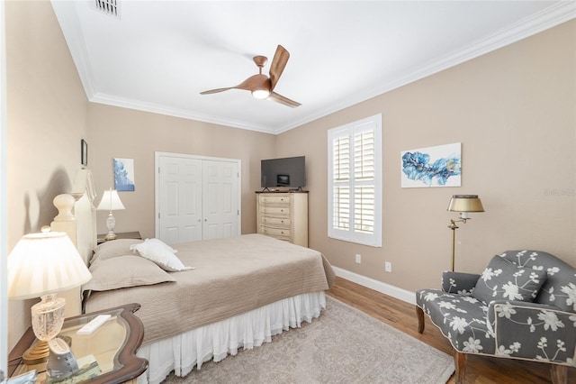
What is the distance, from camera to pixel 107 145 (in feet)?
11.7

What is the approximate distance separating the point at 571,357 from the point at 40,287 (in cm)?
283

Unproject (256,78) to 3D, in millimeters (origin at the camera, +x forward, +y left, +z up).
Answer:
(2385, 315, 1114)

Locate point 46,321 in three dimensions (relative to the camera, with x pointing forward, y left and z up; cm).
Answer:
(93, 93, -50)

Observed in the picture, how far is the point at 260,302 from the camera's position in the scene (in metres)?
2.16

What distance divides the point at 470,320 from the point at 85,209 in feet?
10.2

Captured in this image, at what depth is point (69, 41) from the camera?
2088 mm

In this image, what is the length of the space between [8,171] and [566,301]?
3.16 metres

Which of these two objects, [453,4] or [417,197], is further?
[417,197]

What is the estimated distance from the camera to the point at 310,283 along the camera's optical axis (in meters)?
2.51

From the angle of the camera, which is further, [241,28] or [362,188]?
[362,188]

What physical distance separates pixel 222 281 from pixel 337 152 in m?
2.71

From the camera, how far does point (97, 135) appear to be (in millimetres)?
3508

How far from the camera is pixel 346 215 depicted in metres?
3.78

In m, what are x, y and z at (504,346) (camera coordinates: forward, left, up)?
(1.62, -1.45, -1.03)

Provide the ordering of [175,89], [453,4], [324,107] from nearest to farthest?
[453,4]
[175,89]
[324,107]

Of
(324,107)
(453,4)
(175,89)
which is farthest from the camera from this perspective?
(324,107)

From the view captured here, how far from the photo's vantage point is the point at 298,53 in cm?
248

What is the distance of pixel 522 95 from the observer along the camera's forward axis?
2135 mm

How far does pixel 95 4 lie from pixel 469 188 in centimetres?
361

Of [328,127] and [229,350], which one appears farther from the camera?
[328,127]

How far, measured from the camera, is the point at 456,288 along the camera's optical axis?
2207mm

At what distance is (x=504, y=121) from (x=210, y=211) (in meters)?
4.23
